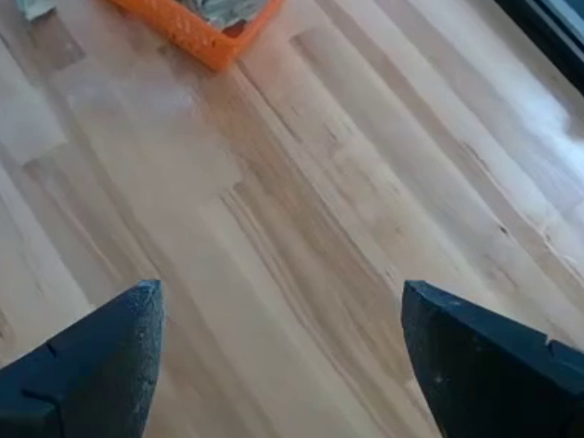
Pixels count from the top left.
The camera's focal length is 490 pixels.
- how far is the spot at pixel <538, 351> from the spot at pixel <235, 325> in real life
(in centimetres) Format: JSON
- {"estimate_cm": 24.0}
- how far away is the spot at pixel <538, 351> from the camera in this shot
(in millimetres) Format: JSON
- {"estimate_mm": 76}
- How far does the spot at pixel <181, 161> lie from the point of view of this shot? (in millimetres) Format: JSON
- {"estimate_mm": 324}
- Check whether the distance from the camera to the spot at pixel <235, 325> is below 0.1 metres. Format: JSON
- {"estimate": false}
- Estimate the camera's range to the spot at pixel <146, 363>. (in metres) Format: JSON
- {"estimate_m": 0.091}
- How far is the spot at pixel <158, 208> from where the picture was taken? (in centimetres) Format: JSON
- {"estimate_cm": 31.1}
